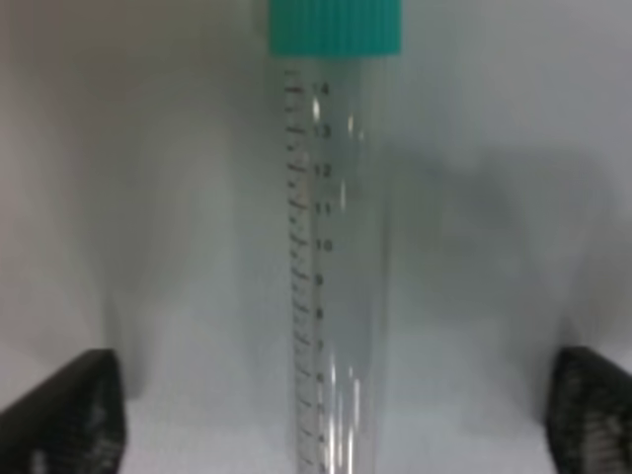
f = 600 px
- pixel (491, 277) camera depth: 110 mm.
- pixel (499, 146) depth value: 104 mm.
- d(pixel (461, 334), pixel (499, 146)): 35 mm.
- pixel (496, 76) depth (from camera): 101 mm.
- distance pixel (93, 233) to pixel (491, 277): 73 mm.
- pixel (461, 334) depth from viewpoint: 113 mm.
